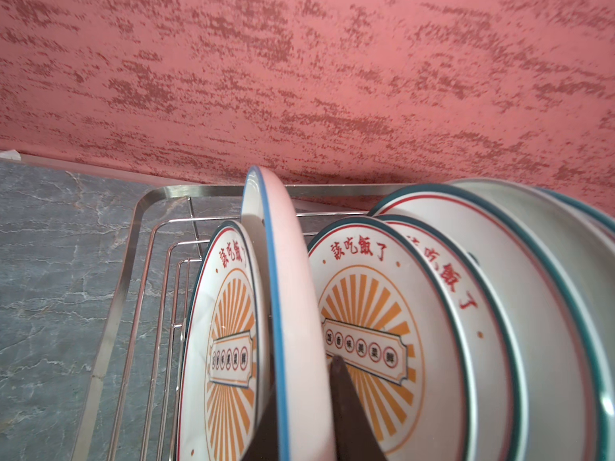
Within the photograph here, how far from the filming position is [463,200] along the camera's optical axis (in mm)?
157

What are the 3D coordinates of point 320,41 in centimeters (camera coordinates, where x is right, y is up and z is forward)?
(1.2, 16.1, 23.8)

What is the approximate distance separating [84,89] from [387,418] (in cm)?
40.7

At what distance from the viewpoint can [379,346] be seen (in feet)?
0.579

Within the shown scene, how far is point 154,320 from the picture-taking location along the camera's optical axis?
10.76 inches

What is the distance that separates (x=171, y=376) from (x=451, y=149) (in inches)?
14.90

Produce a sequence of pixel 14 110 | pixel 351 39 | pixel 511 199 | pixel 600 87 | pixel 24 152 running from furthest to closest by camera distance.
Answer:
pixel 24 152 > pixel 14 110 > pixel 600 87 > pixel 351 39 > pixel 511 199

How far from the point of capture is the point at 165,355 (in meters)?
0.259

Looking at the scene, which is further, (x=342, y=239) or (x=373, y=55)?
(x=373, y=55)

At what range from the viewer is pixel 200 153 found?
35.3cm

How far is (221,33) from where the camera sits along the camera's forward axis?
0.784ft

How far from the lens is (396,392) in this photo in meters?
0.161

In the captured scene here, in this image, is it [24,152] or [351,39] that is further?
[24,152]

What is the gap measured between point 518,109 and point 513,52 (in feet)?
0.209

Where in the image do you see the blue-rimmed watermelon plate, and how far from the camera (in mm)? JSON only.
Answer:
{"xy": [282, 279], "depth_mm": 78}

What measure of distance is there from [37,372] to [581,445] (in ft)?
1.196

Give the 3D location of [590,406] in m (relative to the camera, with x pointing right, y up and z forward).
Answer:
(0.109, -0.064, 0.105)

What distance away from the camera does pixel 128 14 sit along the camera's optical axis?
0.761 ft
